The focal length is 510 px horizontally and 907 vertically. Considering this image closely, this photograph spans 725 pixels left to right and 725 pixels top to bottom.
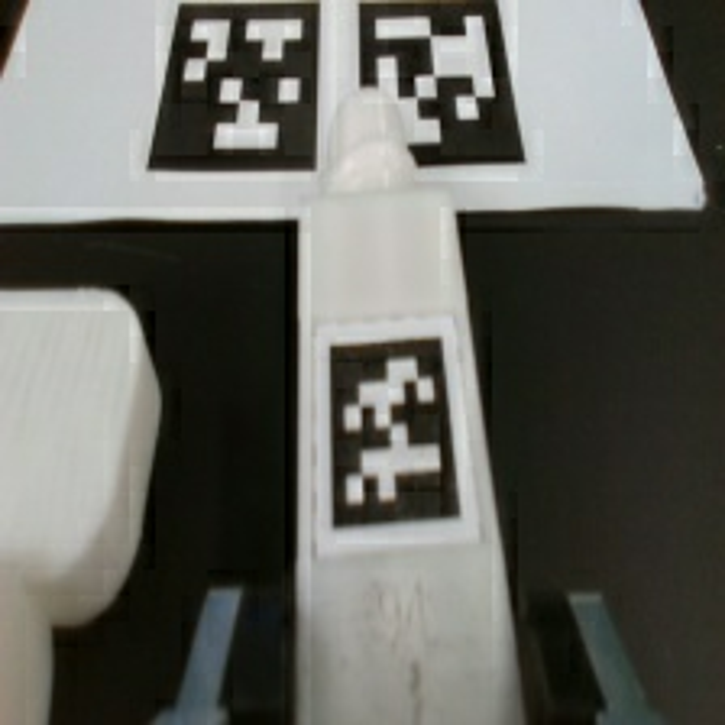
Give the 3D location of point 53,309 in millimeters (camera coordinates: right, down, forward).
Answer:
(-61, -5, 100)

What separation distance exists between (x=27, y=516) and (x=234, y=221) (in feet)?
0.23

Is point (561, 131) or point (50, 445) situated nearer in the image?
point (50, 445)

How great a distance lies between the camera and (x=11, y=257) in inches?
5.32

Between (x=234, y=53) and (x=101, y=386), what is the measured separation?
94mm

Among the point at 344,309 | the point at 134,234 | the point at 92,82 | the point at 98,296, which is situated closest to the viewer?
the point at 344,309

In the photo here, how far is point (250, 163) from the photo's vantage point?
0.15 m

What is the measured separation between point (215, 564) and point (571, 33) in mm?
147

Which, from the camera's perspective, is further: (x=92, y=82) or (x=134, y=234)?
(x=92, y=82)

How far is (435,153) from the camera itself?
0.495ft

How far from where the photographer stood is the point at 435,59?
0.17 metres

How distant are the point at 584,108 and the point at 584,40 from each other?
21mm

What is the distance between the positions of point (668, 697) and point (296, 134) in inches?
4.79

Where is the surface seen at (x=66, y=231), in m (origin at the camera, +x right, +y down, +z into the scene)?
(-0.081, -0.019, 0.138)

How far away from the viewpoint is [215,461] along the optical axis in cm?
11.5

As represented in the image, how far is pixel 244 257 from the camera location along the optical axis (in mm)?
136

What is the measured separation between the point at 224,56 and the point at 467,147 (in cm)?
8.0

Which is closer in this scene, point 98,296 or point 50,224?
point 98,296

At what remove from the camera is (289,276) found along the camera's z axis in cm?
13.4

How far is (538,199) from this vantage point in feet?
0.47

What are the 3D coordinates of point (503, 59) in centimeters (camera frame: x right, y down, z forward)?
(4.4, -5.4, 16.7)

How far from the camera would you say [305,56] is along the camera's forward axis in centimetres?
16.7

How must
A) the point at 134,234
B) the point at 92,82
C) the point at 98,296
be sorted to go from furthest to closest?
1. the point at 92,82
2. the point at 134,234
3. the point at 98,296
